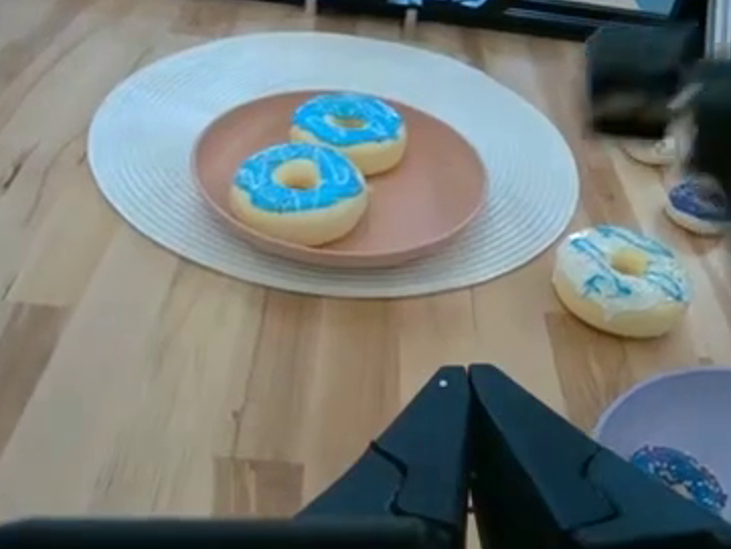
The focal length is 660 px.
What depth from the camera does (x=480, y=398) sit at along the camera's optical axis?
9.0 centimetres

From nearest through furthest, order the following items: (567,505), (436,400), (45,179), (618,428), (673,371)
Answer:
(567,505), (436,400), (618,428), (673,371), (45,179)

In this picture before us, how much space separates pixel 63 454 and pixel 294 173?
20.4cm

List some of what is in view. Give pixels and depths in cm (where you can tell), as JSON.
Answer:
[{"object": "teal-iced donut", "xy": [622, 278], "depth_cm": 37.3}, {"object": "small purple donut", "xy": [681, 477]}]

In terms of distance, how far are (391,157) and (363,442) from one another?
0.717 ft

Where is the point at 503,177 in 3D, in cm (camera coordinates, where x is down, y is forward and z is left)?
(-7.4, 49.5, -10.5)

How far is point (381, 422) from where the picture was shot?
12.63 inches

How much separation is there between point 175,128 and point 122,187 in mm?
82

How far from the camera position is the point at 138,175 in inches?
17.81

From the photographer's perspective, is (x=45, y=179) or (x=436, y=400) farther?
(x=45, y=179)

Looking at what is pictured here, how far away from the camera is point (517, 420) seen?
82 mm

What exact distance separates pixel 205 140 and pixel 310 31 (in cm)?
28.4

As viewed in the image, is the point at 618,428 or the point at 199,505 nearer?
the point at 199,505

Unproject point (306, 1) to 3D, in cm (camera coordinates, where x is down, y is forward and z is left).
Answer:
(-29.4, 71.4, 6.2)

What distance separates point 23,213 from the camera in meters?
0.414

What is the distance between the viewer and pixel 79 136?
1.588ft

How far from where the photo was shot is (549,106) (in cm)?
60.2

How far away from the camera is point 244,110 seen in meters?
0.480
